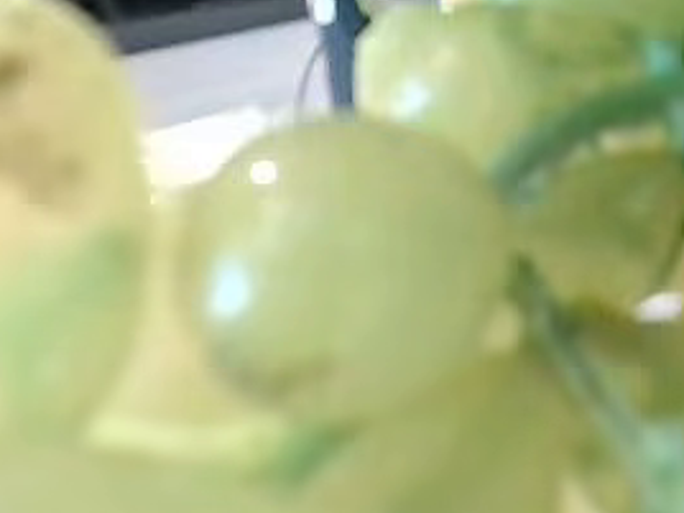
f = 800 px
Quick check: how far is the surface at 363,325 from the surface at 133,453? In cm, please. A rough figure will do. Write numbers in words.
Two centimetres.
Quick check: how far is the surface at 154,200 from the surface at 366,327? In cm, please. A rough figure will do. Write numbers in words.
Two centimetres.
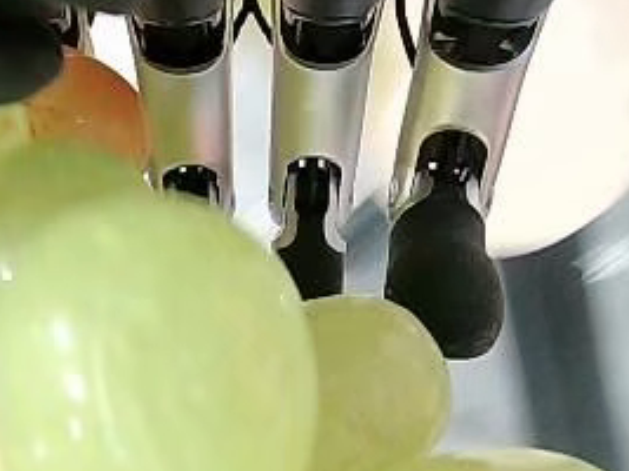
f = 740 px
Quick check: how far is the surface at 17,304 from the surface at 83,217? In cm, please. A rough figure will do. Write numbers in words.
One centimetre.
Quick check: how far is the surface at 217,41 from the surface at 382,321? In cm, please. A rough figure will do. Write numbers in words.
Seven centimetres.
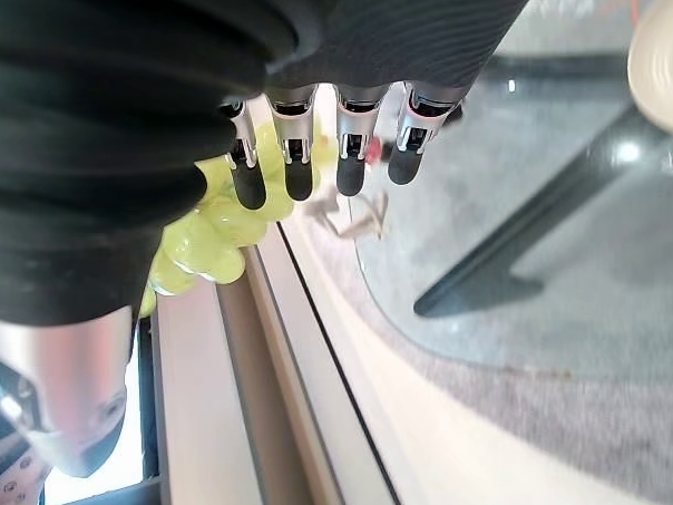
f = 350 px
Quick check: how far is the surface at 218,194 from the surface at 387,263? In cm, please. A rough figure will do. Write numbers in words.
Sixty-four centimetres.
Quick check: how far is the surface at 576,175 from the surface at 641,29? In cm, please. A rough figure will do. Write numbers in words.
Sixteen centimetres.
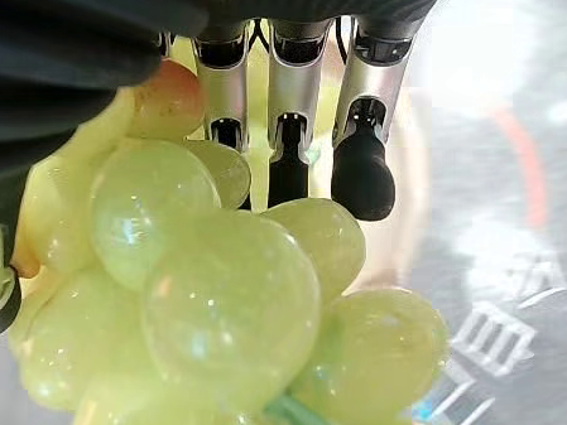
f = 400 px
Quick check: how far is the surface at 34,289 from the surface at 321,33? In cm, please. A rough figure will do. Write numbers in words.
Ten centimetres.
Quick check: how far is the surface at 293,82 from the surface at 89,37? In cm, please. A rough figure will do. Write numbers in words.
Nine centimetres.
